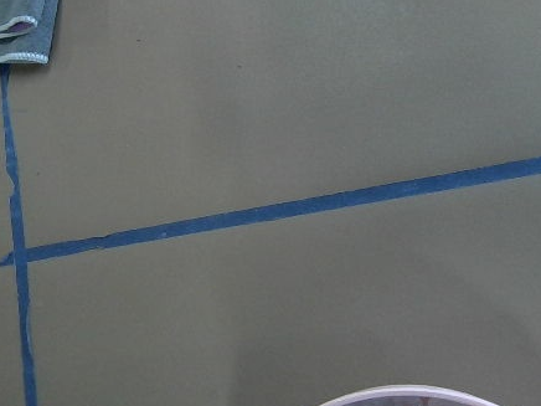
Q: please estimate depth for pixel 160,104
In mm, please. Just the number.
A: 404
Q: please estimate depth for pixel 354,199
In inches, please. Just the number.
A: 14.5
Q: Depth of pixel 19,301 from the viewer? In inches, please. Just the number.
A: 16.6
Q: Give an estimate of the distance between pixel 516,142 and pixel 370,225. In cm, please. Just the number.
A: 10.3
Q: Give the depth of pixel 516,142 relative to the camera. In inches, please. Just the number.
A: 13.7
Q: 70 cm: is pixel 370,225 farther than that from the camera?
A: No.
